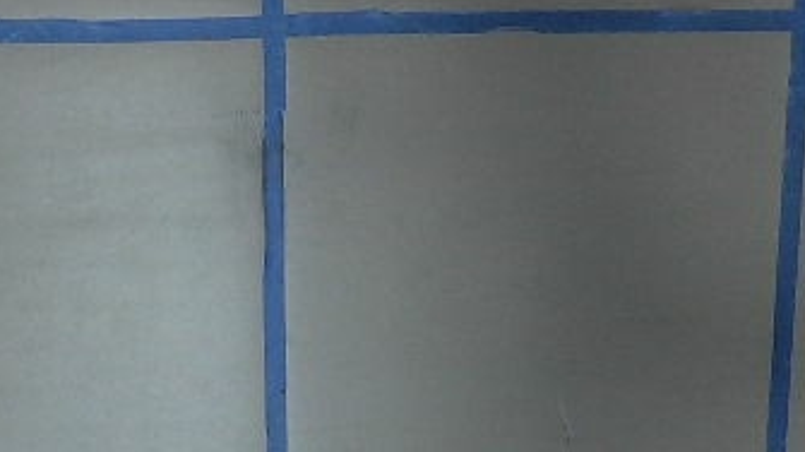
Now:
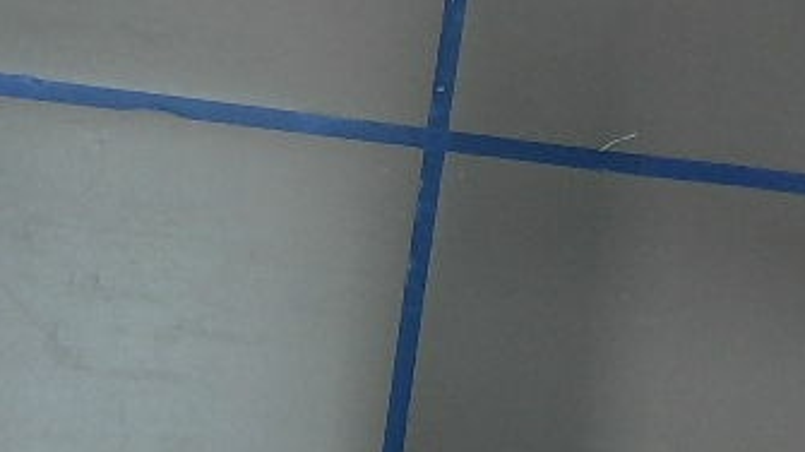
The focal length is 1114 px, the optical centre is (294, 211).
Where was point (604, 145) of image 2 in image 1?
out of view
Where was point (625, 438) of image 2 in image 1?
out of view
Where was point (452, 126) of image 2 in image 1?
out of view
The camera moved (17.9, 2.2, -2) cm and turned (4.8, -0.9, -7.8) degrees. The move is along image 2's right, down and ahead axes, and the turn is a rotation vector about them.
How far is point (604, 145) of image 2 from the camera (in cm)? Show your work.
In image 1: out of view, so can't triangulate
Depth by eye ≈ 52.7 cm
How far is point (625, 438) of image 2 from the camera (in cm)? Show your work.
In image 1: out of view, so can't triangulate
Depth by eye ≈ 53.7 cm
